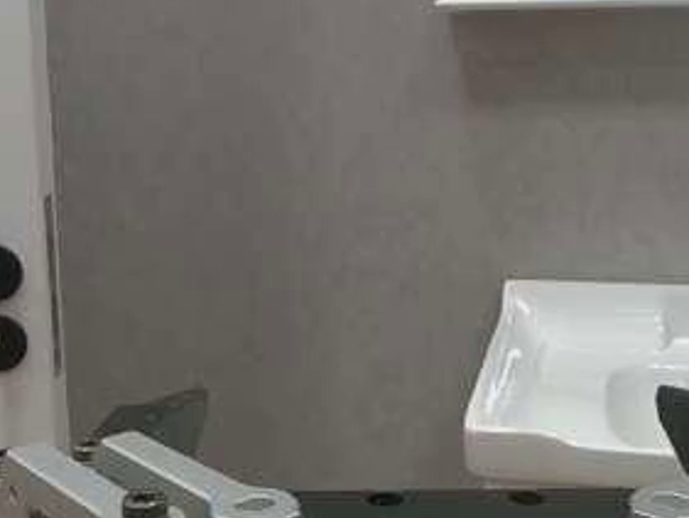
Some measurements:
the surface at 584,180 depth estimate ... 1.24 m.
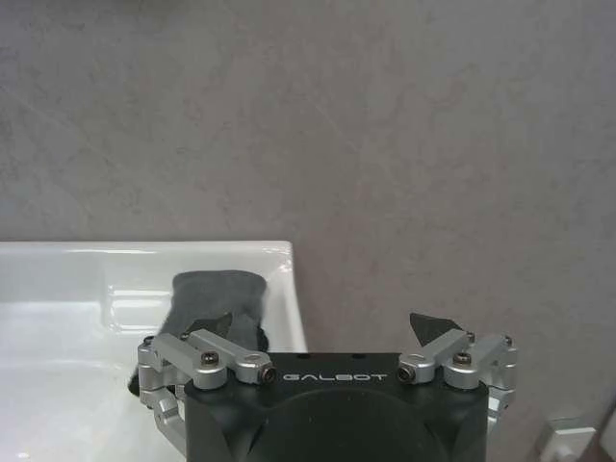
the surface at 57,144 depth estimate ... 0.38 m.
